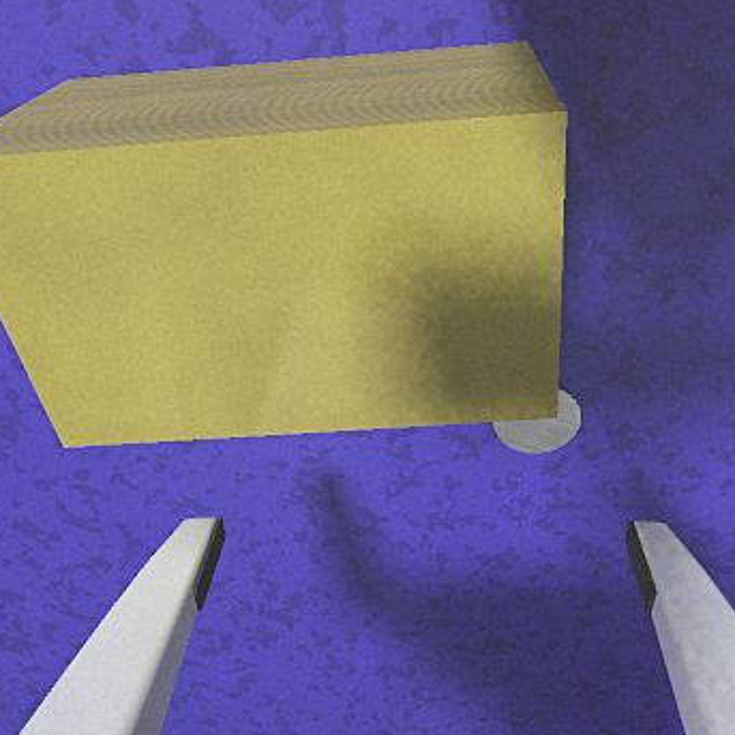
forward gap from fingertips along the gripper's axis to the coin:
2.2 in.
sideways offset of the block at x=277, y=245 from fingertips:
Left by 0.9 in.
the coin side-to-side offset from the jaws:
Right by 1.3 in.
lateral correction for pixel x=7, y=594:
Left by 5.7 in.
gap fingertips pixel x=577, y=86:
3.8 in.
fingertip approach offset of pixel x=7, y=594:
2.4 in.
